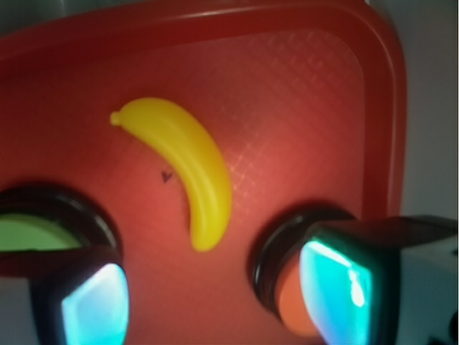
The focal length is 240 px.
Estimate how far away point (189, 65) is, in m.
0.12
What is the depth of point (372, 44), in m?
0.12
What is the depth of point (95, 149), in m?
0.12
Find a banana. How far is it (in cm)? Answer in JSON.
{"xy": [156, 121], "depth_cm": 10.4}
